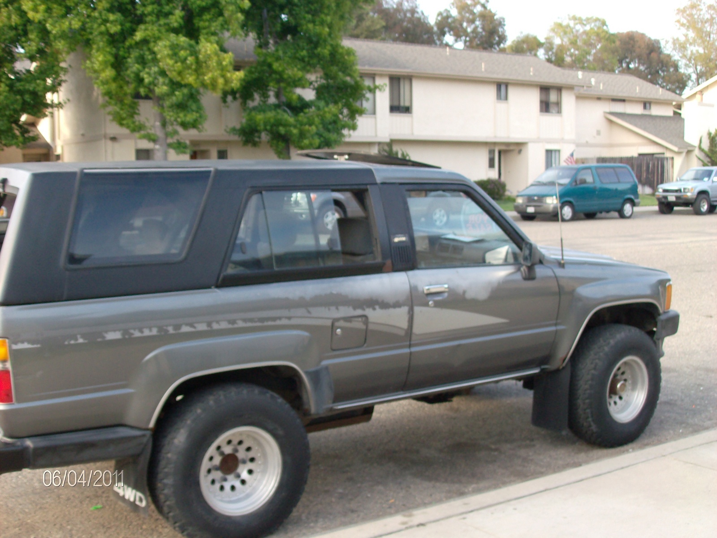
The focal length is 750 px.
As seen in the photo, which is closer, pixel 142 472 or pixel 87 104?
pixel 142 472

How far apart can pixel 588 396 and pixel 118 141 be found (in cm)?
2419

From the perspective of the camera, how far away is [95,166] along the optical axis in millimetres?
3686

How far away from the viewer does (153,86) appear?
71.2 feet

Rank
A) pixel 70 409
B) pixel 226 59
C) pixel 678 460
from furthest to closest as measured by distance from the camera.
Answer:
pixel 226 59, pixel 678 460, pixel 70 409

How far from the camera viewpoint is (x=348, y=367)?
13.7 feet

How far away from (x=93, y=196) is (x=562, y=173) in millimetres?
24127

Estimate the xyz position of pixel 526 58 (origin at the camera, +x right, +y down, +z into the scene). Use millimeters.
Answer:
(8886, -11163, 39906)

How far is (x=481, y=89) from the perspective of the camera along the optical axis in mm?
36281

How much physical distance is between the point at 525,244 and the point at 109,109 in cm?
2459

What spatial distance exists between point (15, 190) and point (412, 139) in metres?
31.6

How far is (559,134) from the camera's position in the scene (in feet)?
129

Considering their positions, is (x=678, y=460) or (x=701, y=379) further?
(x=701, y=379)

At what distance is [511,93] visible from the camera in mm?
37312

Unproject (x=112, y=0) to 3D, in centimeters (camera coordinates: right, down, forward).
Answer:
(-671, -732, 2056)

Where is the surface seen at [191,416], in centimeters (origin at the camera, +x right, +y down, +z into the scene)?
(-82, 72, 368)

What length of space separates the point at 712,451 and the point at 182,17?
63.9 feet

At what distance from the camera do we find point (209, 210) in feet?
12.8

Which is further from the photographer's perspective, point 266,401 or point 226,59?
point 226,59

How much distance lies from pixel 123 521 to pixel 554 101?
37.9 m

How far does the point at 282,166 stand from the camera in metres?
4.17

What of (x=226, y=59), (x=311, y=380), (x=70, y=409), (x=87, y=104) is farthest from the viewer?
(x=87, y=104)

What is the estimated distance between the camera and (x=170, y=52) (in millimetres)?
20312
